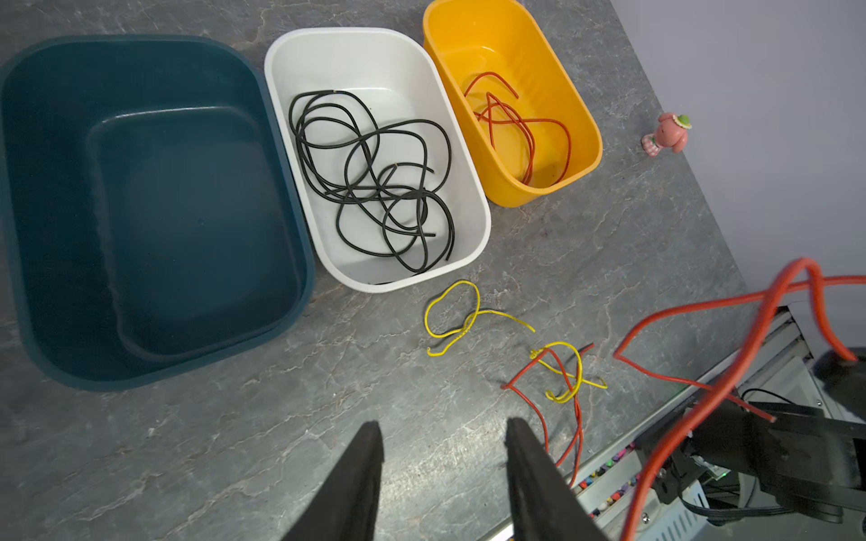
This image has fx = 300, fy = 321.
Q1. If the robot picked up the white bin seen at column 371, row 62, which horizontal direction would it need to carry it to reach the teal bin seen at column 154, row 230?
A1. left

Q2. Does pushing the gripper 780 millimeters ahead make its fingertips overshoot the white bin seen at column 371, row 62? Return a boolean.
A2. True

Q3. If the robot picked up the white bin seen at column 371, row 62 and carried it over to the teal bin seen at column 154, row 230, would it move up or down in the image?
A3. down

